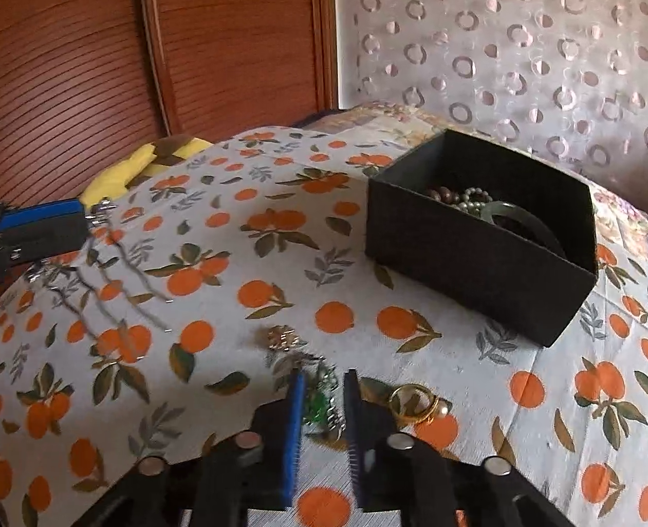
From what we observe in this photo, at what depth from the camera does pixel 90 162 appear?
621mm

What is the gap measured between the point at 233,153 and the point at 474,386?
0.344 m

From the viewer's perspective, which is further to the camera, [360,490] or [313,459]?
[313,459]

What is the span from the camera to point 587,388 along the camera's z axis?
118 mm

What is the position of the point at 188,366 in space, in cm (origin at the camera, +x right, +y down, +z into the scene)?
(-7.0, 5.2, 14.6)

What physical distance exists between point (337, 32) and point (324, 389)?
94.56 inches

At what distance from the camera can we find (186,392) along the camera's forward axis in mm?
135

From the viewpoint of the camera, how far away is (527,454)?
101mm

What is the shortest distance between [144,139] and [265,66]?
1.601 ft

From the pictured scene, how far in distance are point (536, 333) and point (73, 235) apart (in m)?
0.236

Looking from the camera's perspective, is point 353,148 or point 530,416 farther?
point 353,148

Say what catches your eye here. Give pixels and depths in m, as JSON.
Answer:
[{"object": "black box", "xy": [479, 263], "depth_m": 0.144}, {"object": "small silver flower brooch", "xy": [281, 337], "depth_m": 0.156}]

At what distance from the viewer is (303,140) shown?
36.8 centimetres

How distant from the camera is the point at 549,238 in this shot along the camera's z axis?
0.186 m

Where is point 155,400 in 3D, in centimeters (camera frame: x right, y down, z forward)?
(-8.5, 6.6, 13.1)

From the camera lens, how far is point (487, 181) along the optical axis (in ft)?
0.738

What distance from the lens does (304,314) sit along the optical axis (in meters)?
0.169

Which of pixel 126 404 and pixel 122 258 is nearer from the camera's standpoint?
pixel 126 404
